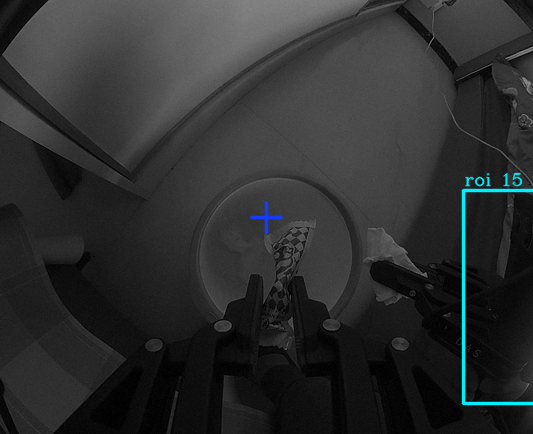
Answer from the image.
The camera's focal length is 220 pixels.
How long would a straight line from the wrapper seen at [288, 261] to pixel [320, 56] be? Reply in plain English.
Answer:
About 66.7 centimeters, straight-line.
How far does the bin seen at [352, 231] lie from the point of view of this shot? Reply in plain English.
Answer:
Depth: 25.6 centimeters.
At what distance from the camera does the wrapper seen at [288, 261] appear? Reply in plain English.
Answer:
I'd say 11.1 centimeters.
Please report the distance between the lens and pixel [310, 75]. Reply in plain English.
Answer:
The camera is 51.5 centimeters from pixel [310, 75].
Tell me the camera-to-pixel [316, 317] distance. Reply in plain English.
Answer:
Estimated at 7.8 centimeters.
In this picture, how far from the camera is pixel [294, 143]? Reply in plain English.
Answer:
About 48.8 centimeters.
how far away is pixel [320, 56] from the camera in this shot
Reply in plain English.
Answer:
53.0 centimeters or so.
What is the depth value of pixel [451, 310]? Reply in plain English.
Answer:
The camera is 8.7 centimeters from pixel [451, 310].
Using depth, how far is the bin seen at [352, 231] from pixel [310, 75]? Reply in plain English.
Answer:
Around 47.9 centimeters, point to point.
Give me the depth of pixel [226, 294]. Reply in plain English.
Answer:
24.8 centimeters.
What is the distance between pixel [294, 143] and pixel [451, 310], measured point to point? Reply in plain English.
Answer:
approx 45.9 centimeters
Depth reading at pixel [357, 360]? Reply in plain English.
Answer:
5.3 centimeters, roughly.
